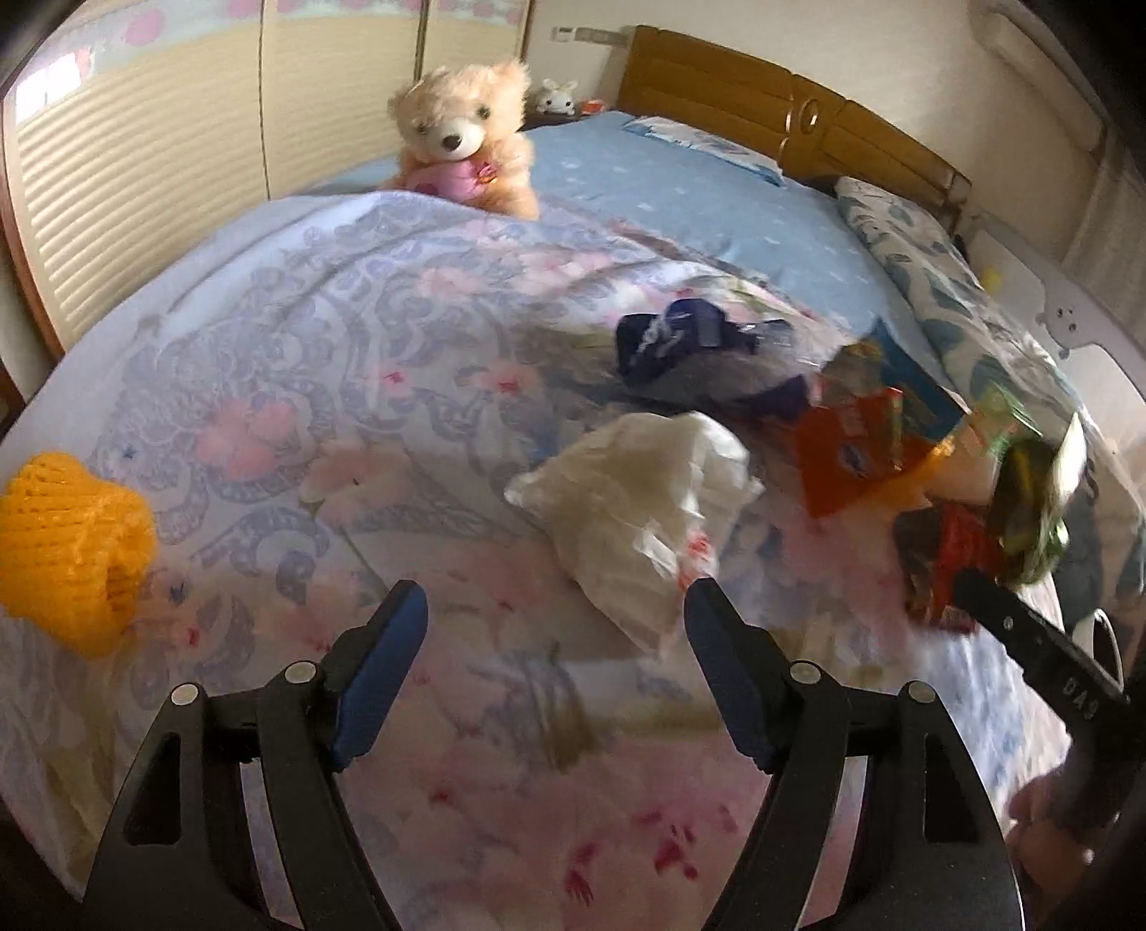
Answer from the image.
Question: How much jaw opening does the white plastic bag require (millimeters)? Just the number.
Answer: 64

